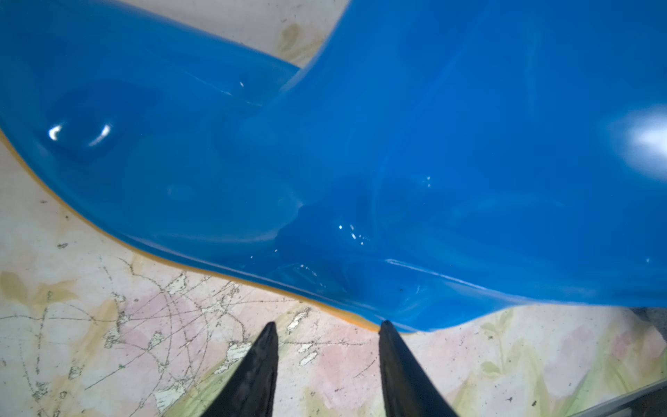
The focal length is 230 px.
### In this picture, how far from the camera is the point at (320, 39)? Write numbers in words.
fifteen centimetres

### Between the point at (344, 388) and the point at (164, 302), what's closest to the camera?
the point at (164, 302)

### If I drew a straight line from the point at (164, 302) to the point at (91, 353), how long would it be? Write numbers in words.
five centimetres

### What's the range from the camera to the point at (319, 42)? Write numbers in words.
fifteen centimetres

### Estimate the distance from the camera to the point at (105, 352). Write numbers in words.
fifteen centimetres

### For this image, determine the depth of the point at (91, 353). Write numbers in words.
fifteen centimetres

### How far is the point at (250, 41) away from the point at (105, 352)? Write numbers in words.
twenty-one centimetres

